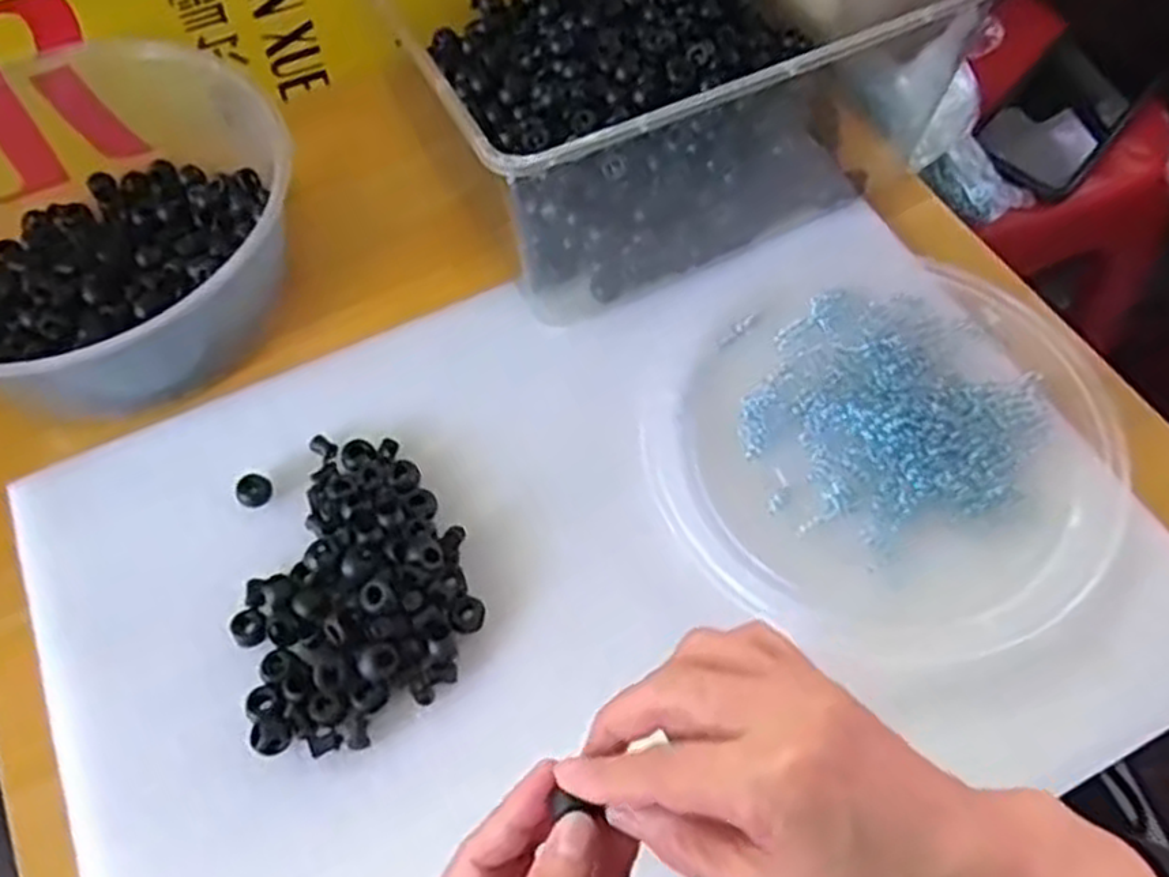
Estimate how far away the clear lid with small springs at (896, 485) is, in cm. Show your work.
Opposite edges: (644, 454), (1130, 454)
Physical span ≈ 25.8 cm
Span in the image = 1130 - 644 = 486 px
Focal length ≈ 930 px
Depth = focal length · physical span / span in the image = 930 · 25.8 / 486 = 49.4 cm
